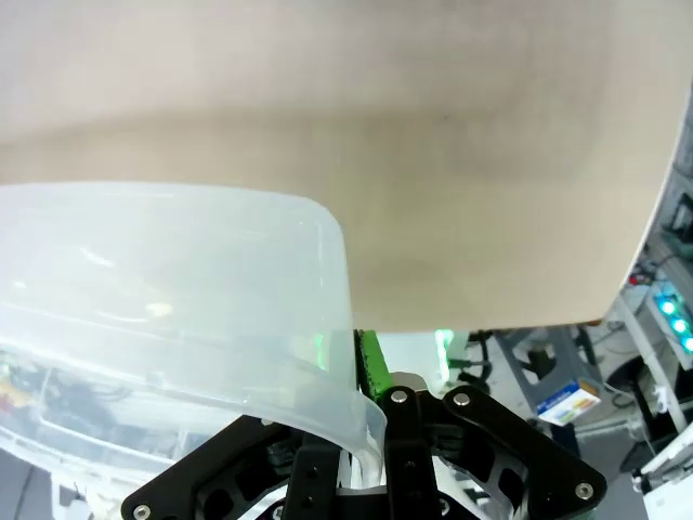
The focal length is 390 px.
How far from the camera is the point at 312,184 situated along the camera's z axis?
0.233m

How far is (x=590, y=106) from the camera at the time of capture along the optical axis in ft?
0.631

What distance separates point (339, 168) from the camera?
22.6cm

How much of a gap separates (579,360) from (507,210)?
1334 mm

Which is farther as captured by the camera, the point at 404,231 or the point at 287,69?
the point at 404,231

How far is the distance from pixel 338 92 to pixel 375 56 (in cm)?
2.8

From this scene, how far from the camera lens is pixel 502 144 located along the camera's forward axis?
213 mm

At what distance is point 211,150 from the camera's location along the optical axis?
0.216 metres

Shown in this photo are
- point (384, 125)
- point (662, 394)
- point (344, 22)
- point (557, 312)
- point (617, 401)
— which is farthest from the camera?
point (617, 401)

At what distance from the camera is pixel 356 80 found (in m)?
0.192

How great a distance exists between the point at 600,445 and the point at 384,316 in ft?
9.816

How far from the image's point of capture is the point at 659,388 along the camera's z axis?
1007 mm

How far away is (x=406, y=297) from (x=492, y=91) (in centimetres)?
16.0

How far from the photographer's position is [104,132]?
20.4 cm

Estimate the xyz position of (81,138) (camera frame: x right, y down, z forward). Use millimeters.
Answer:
(-171, -84, 204)

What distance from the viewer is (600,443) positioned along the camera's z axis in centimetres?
229.0

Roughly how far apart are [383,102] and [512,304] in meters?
0.194

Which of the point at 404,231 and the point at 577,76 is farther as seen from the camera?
the point at 404,231

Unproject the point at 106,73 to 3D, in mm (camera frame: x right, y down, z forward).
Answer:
(-140, -114, 179)

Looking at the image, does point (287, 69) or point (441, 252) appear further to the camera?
point (441, 252)

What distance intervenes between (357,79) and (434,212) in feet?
0.321

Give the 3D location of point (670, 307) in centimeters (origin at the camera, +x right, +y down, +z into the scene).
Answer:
(152.2, 18.4, 139.0)

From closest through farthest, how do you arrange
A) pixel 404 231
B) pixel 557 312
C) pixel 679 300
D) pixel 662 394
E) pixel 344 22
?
pixel 344 22 → pixel 404 231 → pixel 557 312 → pixel 662 394 → pixel 679 300
